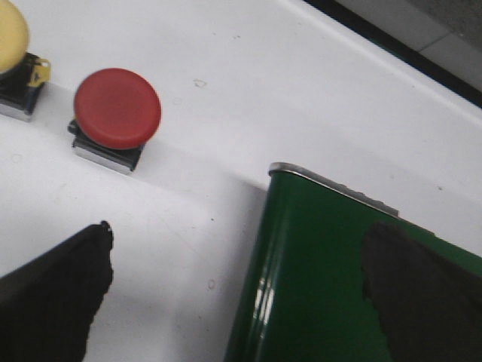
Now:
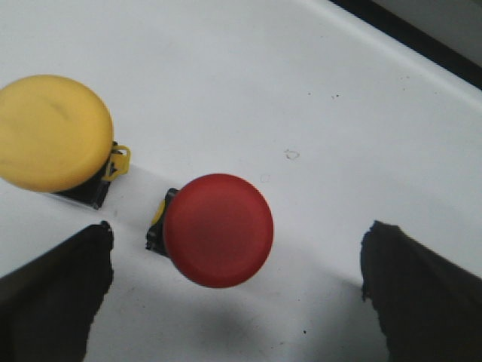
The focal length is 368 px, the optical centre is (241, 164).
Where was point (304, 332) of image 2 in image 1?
[212, 219]
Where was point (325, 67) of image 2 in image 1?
[230, 12]
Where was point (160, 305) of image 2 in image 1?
[89, 197]
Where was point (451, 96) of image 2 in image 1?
[339, 39]
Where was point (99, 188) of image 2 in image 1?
[27, 95]
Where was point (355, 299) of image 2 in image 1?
[254, 195]
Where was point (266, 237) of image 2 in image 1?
[154, 114]
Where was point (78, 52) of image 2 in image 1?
out of view
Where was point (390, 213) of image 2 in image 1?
[285, 131]
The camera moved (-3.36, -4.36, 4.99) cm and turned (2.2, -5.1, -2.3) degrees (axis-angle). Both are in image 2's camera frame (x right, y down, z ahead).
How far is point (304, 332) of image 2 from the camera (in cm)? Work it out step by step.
Same point in image 1: (212, 219)
Lens distortion: small
Corrected for the turn = (212, 219) rotated by (-2.2, 5.1, 2.3) degrees = (242, 233)
Parallax in y = 233 - 332 = -99 px
Pixels from centre = 233 - 164 = 69 px
Depth = (focal length * move down - pixels from centre * move ahead) / parallax = (368 * (-4.36) - 69 * 4.99) / (-99) = (-1604.48 - 344.31) / (-99) = -1948.79 / (-99) = 19.7 cm
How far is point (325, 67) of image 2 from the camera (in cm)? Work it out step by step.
Same point in image 1: (230, 12)
Lens distortion: small
Corrected for the turn = (230, 12) rotated by (-2.2, 5.1, 2.3) degrees = (268, 28)
Parallax in x = 268 - 325 = -57 px
Pixels from centre = 268 - 241 = 27 px
Depth = (focal length * move right - pixels from centre * move ahead) / parallax = (368 * (-3.36) - 27 * 4.99) / (-57) = (-1236.48 - 134.73) / (-57) = -1371.21 / (-57) = 24.1 cm
